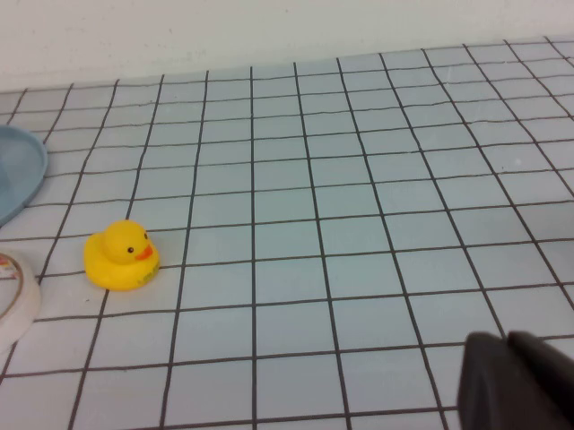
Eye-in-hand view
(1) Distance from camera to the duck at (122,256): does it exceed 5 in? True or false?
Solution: True
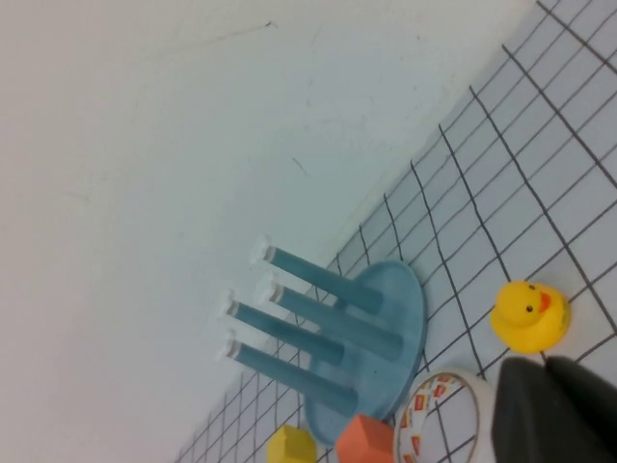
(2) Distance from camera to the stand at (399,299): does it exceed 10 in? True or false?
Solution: True
